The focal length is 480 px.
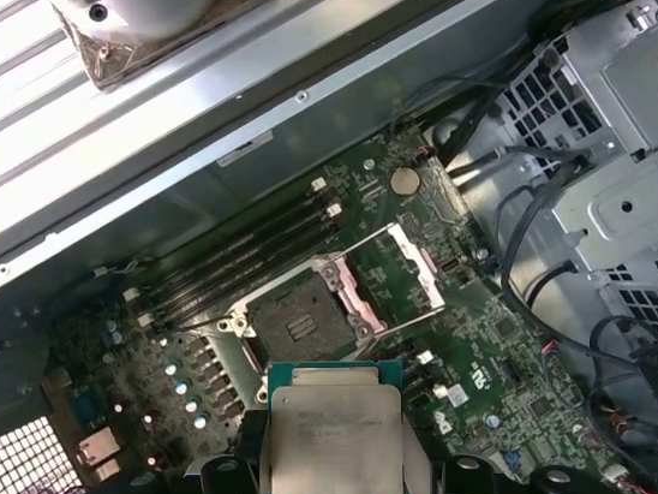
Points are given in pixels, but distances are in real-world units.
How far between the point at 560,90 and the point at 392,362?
20.8cm

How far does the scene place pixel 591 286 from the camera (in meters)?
0.352

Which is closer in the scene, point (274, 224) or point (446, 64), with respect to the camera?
point (446, 64)

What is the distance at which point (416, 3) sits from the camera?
194mm

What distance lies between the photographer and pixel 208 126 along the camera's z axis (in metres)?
0.188

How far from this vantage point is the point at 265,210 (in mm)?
335

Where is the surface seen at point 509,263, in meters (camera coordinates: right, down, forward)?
(0.114, 0.011, 0.306)

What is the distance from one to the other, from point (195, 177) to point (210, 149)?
0.139 ft

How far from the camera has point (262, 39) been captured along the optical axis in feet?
1.213

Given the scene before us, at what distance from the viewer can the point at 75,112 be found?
366mm

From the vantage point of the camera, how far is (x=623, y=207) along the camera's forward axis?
0.259 metres

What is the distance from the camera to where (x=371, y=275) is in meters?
0.335

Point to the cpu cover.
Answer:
(396, 275)

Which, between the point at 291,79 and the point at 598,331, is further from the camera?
the point at 598,331

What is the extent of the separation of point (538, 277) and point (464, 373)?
90mm

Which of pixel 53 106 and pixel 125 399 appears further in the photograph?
pixel 53 106

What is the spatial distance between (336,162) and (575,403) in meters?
0.234

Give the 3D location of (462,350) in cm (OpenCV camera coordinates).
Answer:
(9.2, 7.1, 33.3)
